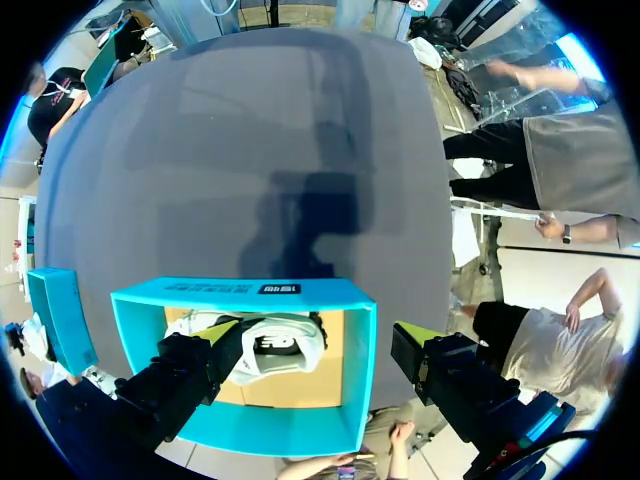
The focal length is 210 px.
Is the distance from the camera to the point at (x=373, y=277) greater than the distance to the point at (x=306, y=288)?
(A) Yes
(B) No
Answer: A
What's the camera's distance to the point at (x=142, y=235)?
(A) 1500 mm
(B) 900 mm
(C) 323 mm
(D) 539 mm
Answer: C
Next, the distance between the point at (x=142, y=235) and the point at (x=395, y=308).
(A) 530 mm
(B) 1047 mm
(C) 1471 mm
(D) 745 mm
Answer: A
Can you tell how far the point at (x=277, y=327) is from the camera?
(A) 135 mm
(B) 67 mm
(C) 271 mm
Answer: C
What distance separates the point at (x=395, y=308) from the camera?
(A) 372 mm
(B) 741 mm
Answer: A
